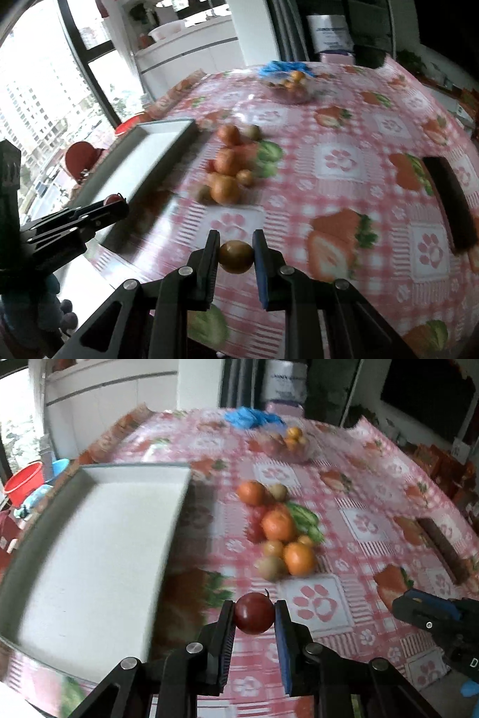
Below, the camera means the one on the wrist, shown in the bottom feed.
> Quick check: width of the small dark red fruit at x=254, y=613? [millimeters] Return JSON.
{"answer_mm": 21}
> the depth at the empty white tray at x=87, y=542? [millimeters] Return JSON.
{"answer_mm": 211}
> Which of the small dark red fruit at x=254, y=613 and the pink tablecloth at x=376, y=507 is the camera farther from? Return JSON.
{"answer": "pink tablecloth"}
